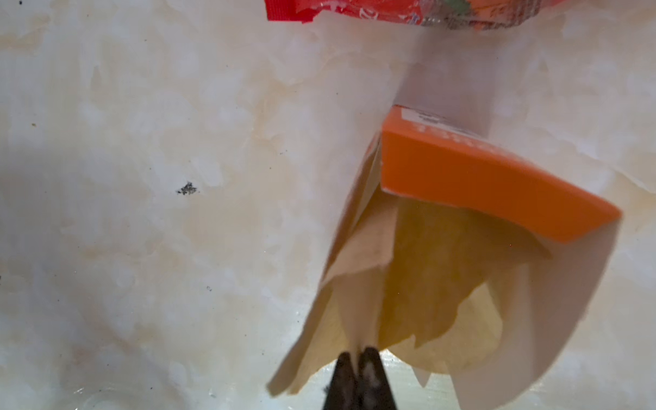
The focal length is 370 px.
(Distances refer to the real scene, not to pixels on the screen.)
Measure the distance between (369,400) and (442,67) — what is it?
0.148 metres

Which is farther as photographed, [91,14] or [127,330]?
[127,330]

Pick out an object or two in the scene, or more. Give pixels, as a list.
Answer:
- brown paper filter [347,292]

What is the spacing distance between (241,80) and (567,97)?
0.555 feet

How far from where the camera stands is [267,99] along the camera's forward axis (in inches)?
7.94

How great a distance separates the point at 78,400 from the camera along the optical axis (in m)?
0.291

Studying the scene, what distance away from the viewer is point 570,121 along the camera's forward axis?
165mm

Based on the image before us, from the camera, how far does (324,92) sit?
192 millimetres

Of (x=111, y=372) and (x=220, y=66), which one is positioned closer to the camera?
(x=220, y=66)

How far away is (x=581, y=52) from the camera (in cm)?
15.6

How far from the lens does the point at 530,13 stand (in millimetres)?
134

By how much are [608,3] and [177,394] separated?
32.6 centimetres

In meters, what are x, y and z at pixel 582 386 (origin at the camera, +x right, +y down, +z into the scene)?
(0.137, 0.090, 0.196)

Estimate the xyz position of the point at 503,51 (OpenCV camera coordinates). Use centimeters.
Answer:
(8.6, -7.0, 16.5)

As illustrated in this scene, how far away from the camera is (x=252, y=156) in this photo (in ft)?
0.696

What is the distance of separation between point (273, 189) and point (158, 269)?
94 millimetres

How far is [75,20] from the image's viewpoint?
0.721 feet

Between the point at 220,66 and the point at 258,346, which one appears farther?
the point at 258,346
